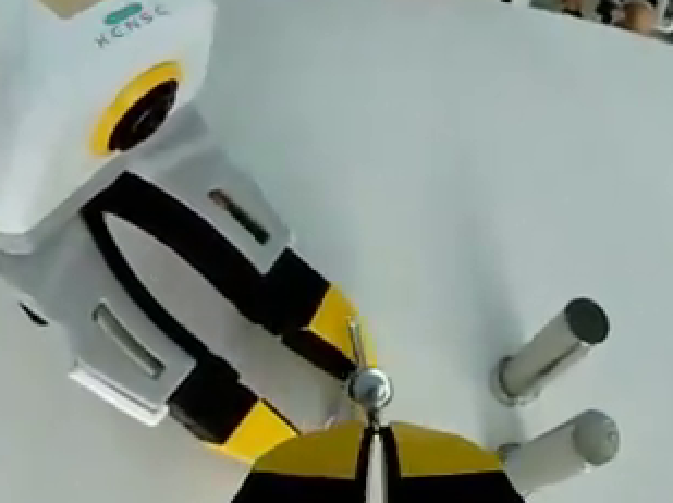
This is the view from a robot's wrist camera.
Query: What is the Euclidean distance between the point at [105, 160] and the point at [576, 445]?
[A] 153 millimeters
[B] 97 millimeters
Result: [A]
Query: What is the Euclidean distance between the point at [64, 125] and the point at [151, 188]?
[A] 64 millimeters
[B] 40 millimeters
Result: [A]
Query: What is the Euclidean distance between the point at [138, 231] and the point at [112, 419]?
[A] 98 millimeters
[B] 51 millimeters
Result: [A]
